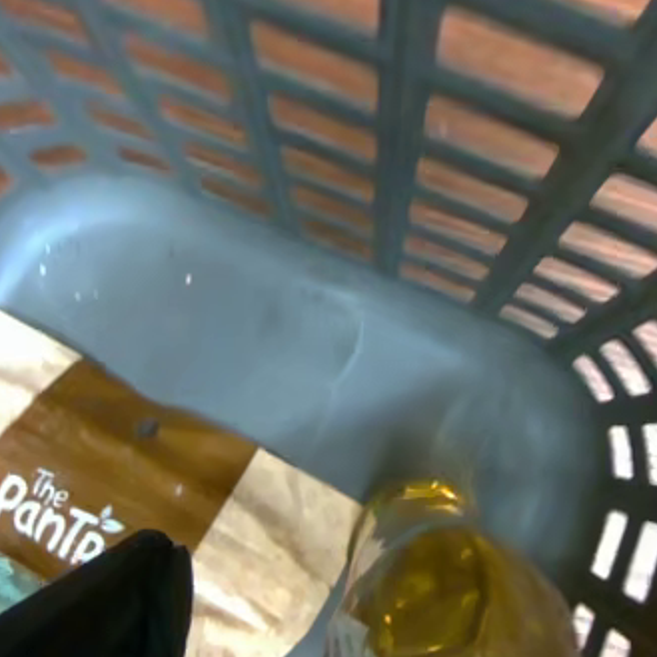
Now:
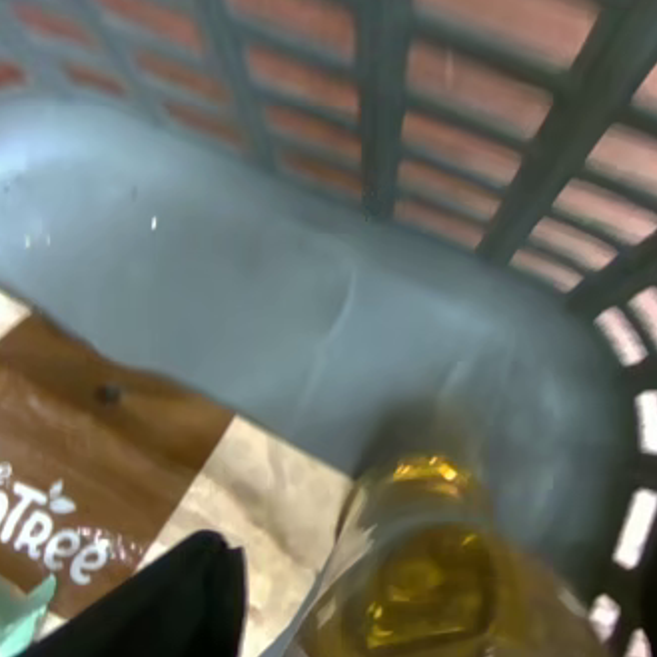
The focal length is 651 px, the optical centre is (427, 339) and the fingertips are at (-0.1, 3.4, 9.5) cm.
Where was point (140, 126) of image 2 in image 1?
[179, 194]
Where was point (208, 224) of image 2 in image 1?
[236, 279]
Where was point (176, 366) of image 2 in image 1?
[207, 404]
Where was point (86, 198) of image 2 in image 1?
[129, 255]
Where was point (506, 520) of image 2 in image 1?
[498, 533]
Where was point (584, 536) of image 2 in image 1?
[564, 549]
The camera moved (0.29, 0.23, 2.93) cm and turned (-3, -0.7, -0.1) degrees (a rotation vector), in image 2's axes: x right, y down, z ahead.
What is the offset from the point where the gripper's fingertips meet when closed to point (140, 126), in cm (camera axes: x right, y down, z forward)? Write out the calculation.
Match in image 1: (179, 194)
Lens distortion: small
With the camera's turn undone = (179, 194) rotated by (3, 0.7, 0.1) degrees = (185, 158)
Parallax in x = 185 - 140 = 45 px
Pixels from centre = 185 - 427 = -242 px
Depth = (focal length * move right - pixels from centre * move ahead) / parallax = (651 * 0.29 - (-242) * 2.93) / 45 = (188.79 - (-709.06)) / 45 = 897.85 / 45 = 20.0 cm
Right of the camera = (x - centre x) * depth / focal length = (140 - 427) * 20.0 / 651 = -8.8 cm
Down from the camera = (y - centre y) * depth / focal length = (126 - 339) * 20.0 / 651 = -6.5 cm
Offset = (right, down, depth) - fingertips = (-8.8, -6.5, 20.0) - (-0.1, 3.4, 9.5) = (-8.7, -9.9, 10.5) cm
Between the fingers? no
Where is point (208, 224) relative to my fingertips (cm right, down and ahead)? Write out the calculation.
Match in image 1: (236, 279)
Lens distortion: small
With the camera's turn undone = (236, 279) rotated by (3, 0.7, 0.1) degrees = (244, 244)
Parallax in x = 244 - 208 = 36 px
Pixels from centre = 244 - 427 = -183 px
Depth = (focal length * move right - pixels from centre * move ahead) / parallax = (651 * 0.29 - (-183) * 2.93) / 36 = (188.79 - (-536.19)) / 36 = 724.98 / 36 = 20.1 cm
Right of the camera = (x - centre x) * depth / focal length = (208 - 427) * 20.1 / 651 = -6.8 cm
Down from the camera = (y - centre y) * depth / focal length = (224 - 339) * 20.1 / 651 = -3.6 cm
Offset = (right, down, depth) - fingertips = (-6.8, -3.6, 20.1) - (-0.1, 3.4, 9.5) = (-6.7, -7.0, 10.6) cm
Between the fingers? no
